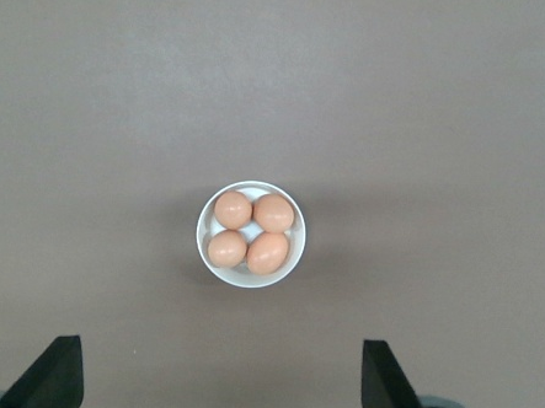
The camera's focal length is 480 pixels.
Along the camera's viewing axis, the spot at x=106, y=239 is 56 centimeters out.
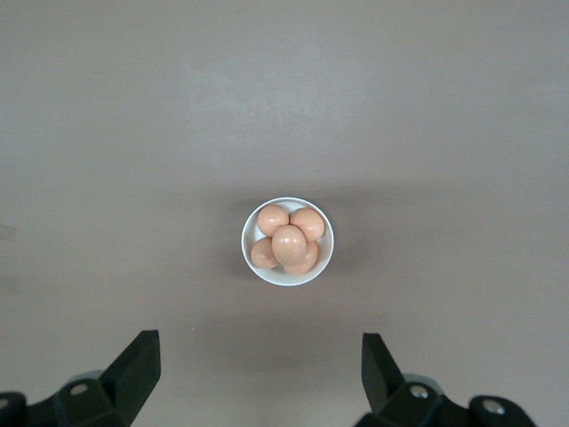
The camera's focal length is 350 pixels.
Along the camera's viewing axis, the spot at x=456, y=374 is 54 centimeters out.
